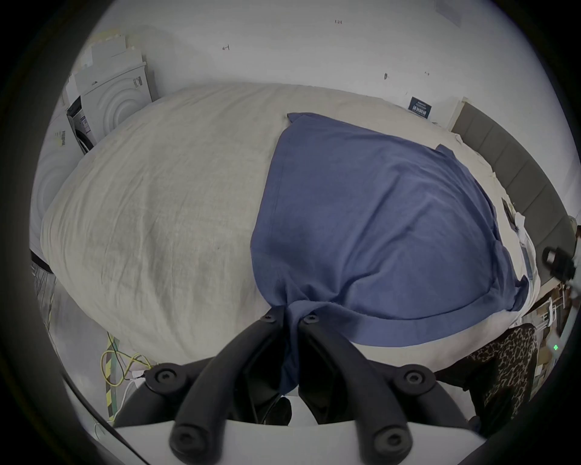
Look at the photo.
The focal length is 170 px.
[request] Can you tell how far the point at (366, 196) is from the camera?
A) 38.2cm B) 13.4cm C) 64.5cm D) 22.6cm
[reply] D
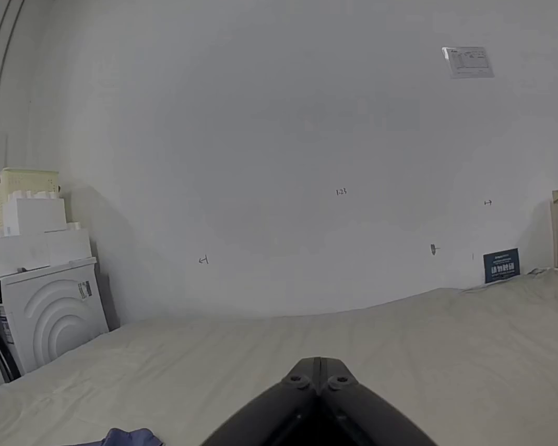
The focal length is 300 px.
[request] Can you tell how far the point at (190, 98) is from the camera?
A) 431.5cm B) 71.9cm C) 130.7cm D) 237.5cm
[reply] C
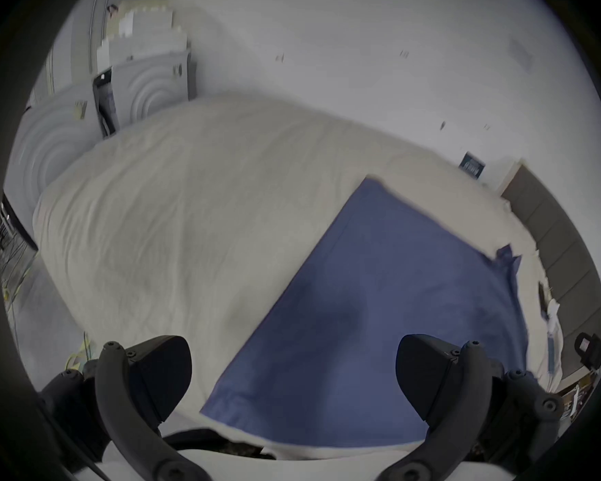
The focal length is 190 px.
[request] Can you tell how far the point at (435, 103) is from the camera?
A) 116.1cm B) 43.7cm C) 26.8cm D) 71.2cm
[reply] D
